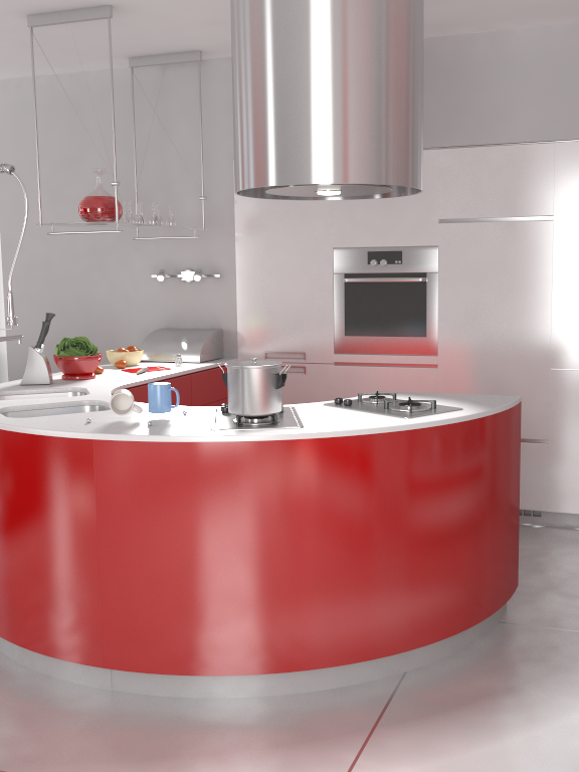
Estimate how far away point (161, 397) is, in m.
3.092
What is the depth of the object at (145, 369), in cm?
469.6
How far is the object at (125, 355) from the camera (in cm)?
493.1
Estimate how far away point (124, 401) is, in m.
3.053
